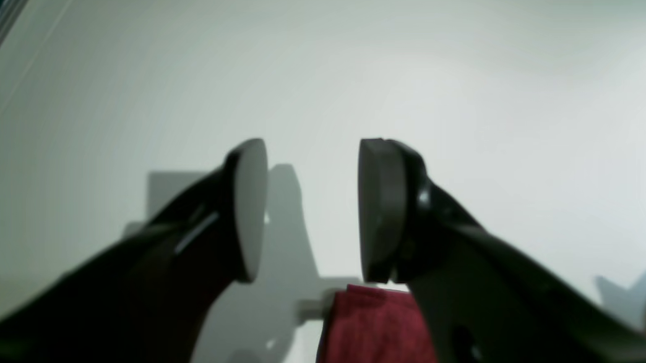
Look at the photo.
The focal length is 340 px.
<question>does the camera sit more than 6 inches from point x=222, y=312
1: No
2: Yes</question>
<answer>2</answer>
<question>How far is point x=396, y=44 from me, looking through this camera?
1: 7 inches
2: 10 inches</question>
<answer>2</answer>
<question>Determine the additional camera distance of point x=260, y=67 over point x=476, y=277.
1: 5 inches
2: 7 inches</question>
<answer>2</answer>
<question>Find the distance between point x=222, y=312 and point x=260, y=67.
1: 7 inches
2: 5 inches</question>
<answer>1</answer>
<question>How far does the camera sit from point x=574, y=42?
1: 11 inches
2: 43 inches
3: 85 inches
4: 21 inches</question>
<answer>1</answer>
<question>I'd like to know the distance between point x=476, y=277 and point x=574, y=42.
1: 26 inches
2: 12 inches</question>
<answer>2</answer>
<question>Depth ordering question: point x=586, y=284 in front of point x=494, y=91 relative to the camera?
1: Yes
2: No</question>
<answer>1</answer>
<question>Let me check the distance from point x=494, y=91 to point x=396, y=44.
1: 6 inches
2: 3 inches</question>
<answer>2</answer>
